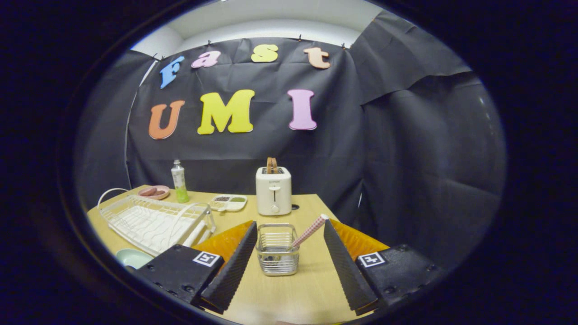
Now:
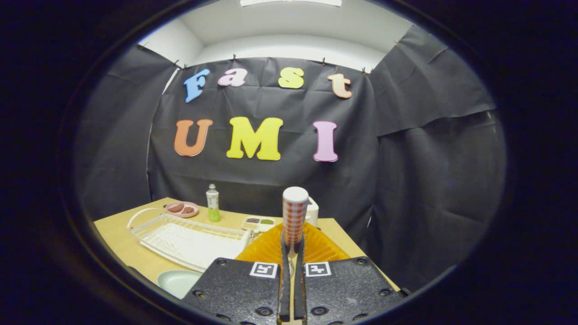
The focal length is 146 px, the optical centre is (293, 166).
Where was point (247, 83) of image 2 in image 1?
[219, 62]
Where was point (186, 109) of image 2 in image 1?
[160, 94]
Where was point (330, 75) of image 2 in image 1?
[306, 48]
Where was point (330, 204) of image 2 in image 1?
[313, 179]
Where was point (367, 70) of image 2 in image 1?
[347, 45]
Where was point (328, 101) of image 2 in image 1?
[304, 72]
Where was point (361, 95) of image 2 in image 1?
[340, 67]
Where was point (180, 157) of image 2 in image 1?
[154, 141]
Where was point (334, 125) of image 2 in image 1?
[311, 93]
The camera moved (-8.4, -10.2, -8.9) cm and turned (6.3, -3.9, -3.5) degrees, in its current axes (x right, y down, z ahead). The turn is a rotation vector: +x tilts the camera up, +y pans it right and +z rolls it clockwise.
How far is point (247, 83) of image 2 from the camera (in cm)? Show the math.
Same point in image 1: (219, 62)
Lens distortion: too large to triangulate
Estimated depth ≈ 86.6 cm
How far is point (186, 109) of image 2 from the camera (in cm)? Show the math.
Same point in image 1: (160, 94)
Lens distortion: too large to triangulate
Estimated depth ≈ 78.1 cm
